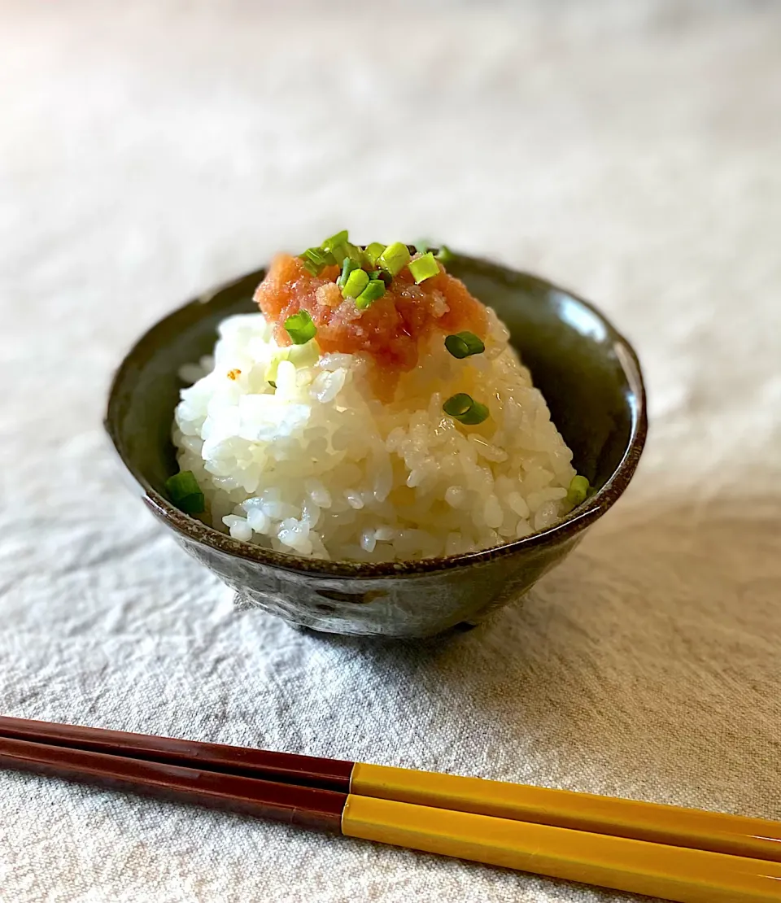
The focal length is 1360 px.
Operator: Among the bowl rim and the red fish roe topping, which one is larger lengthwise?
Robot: the bowl rim
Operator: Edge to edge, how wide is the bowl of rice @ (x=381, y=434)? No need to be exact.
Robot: around 119 millimeters
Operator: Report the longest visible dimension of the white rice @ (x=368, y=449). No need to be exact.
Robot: around 89 millimeters
